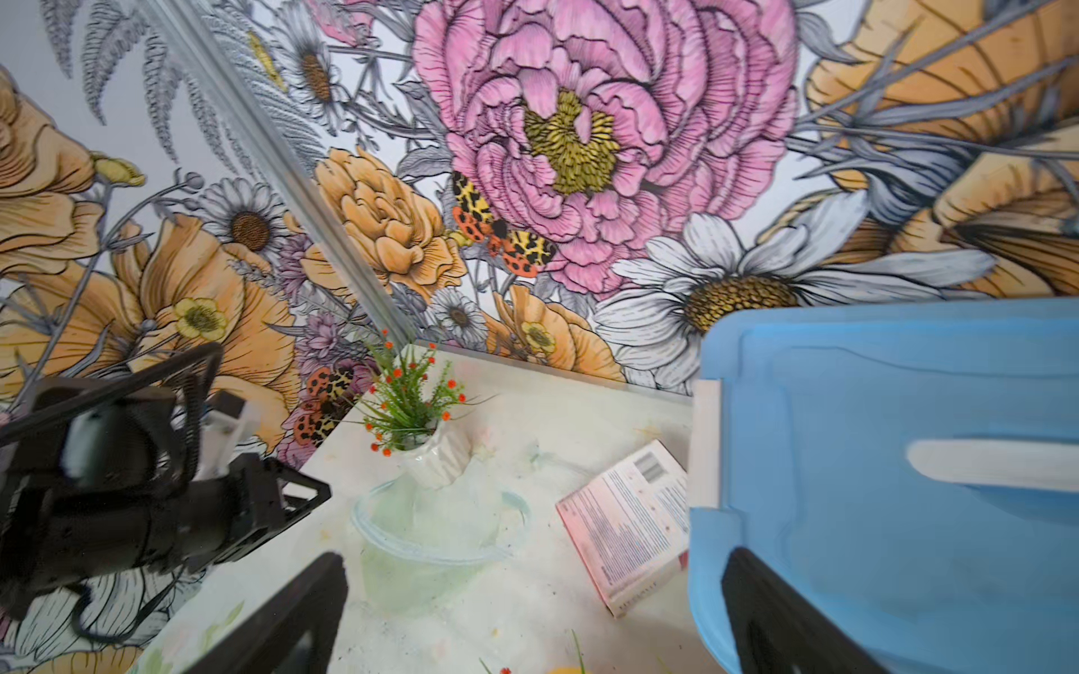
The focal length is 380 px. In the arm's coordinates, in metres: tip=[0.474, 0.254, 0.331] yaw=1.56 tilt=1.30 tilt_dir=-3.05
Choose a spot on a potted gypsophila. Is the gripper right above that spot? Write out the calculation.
Potted gypsophila: at (410, 399)
Where the gripper would land: (622, 672)
Offset right in the image ~ -0.233 m
Offset up in the image ~ 0.274 m
Image right, in the arm's axes = (cos(yaw), sin(yaw)) = (cos(1.56), sin(1.56)) = (0.011, 1.000)
Image up, in the arm's axes = (-sin(yaw), cos(yaw)) = (-1.000, 0.011)
Move = offset right * image right + offset up * image up = -0.233 * (0.011, 1.000) + 0.274 * (-1.000, 0.011) = (-0.277, -0.230) m
Goal = tip + move = (0.474, 0.254) + (-0.277, -0.230) = (0.197, 0.024) m
Distance to move = sqrt((-0.277)**2 + (-0.230)**2) = 0.360 m
Lined up (within 0.02 m)? 0.360 >= 0.02, so no
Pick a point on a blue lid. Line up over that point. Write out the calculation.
Blue lid: at (938, 569)
Where the gripper would land: (622, 672)
Offset right in the image ~ 0.148 m
Offset up in the image ~ 0.029 m
Image right, in the arm's axes = (cos(yaw), sin(yaw)) = (cos(1.56), sin(1.56)) = (0.011, 1.000)
Image up, in the arm's axes = (-sin(yaw), cos(yaw)) = (-1.000, 0.011)
Move = offset right * image right + offset up * image up = 0.148 * (0.011, 1.000) + 0.029 * (-1.000, 0.011) = (-0.027, 0.148) m
Goal = tip + move = (0.474, 0.254) + (-0.027, 0.148) = (0.447, 0.402) m
Distance to move = sqrt((-0.027)**2 + 0.148**2) = 0.150 m
Lined up before moving (within 0.02 m)? 0.150 >= 0.02, so no
